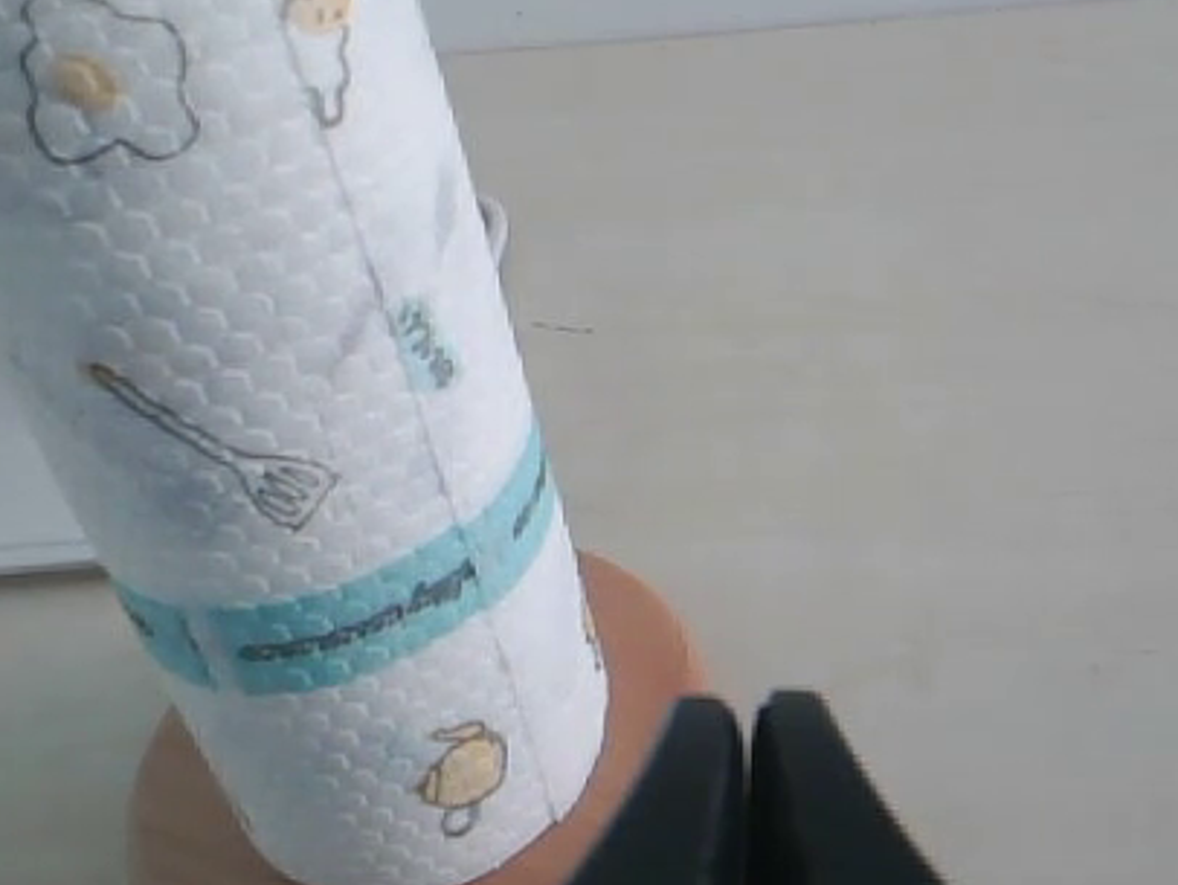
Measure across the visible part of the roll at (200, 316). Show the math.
Real size ≈ 6.7 cm
Endpoints: (8, 375), (486, 230)
Size in pixels = sqrt((486 - 8)^2 + (375 - 230)^2) = 500 px
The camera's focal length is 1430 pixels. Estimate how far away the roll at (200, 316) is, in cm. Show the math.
Depth = focal length * real size / size in pixels = 1430 * 6.7 / 500 = 19.2 cm
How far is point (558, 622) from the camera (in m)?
0.26
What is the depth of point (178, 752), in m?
0.32
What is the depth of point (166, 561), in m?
0.21
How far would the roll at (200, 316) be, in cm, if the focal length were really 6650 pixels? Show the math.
Depth = focal length * real size / size in pixels = 6650 * 6.7 / 500 = 89.1 cm
